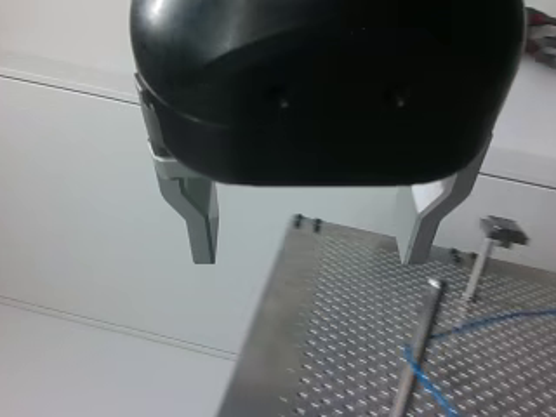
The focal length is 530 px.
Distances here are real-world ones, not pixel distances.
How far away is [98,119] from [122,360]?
658 mm

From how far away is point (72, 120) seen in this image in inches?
52.95

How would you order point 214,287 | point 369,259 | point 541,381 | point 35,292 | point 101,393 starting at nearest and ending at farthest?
point 541,381
point 369,259
point 101,393
point 214,287
point 35,292

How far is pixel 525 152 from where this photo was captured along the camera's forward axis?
1.448 m

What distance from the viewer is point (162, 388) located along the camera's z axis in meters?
1.383

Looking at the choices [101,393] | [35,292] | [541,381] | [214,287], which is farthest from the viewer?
[35,292]

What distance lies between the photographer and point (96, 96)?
4.309ft

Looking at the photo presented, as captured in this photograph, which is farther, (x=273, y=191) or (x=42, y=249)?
(x=42, y=249)

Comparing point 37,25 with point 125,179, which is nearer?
point 125,179

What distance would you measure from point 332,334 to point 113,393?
38.44 inches

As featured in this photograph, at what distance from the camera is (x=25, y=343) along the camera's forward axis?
143.6 cm

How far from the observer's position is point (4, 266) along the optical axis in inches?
61.00

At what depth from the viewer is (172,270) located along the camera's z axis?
146.5 cm

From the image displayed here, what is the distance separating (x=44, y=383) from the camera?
131.3 cm

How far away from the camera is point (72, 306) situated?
156.2 centimetres

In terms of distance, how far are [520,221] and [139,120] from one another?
947 millimetres

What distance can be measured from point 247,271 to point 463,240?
1.830 feet

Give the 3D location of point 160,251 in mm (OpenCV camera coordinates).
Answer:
(-323, 117, 1447)

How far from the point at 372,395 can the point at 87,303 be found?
1266 mm

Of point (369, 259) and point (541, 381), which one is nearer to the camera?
point (541, 381)

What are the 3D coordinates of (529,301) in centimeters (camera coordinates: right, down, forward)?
(33.2, 12.3, 70.3)

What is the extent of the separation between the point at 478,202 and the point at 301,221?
24.05 inches

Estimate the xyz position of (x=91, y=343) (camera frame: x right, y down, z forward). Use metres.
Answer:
(-0.533, 0.384, 1.491)
